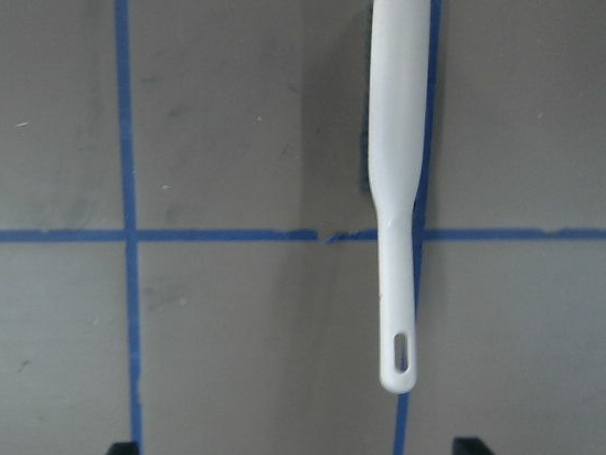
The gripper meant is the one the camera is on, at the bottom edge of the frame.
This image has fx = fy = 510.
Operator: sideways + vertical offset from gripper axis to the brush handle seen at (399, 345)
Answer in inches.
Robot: 3.6 inches to the right, then 0.8 inches down
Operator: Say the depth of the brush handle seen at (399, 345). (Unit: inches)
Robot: 14.6 inches
